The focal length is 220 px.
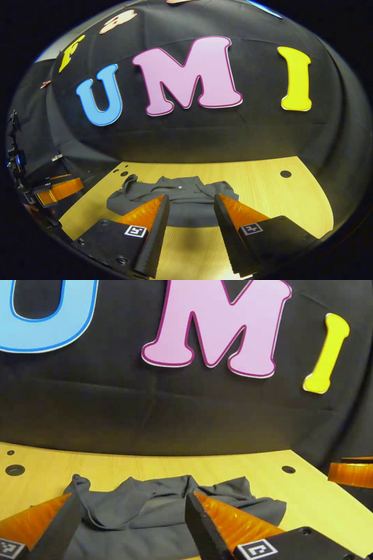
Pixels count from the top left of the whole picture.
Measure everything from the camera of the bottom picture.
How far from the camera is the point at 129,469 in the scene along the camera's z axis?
564 millimetres

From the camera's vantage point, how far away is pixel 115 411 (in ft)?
1.69

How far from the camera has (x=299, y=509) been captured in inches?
19.36

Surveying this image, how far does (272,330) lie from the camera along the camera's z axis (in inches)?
19.39

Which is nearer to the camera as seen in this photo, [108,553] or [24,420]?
[108,553]

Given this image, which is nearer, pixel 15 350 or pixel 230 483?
pixel 15 350

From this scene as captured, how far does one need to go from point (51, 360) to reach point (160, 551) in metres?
0.48

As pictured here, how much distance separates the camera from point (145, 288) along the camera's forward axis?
367mm

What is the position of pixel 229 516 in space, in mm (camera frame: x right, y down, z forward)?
(29, 67, 123)

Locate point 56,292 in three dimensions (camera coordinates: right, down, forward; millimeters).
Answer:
(-241, -285, 305)

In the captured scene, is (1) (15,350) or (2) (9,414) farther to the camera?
(2) (9,414)

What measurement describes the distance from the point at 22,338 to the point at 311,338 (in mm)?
752

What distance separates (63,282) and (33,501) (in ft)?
1.72

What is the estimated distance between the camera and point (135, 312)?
38.8 cm

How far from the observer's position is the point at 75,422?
0.50m

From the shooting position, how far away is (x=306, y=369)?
59.7cm

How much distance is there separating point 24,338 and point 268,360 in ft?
1.91
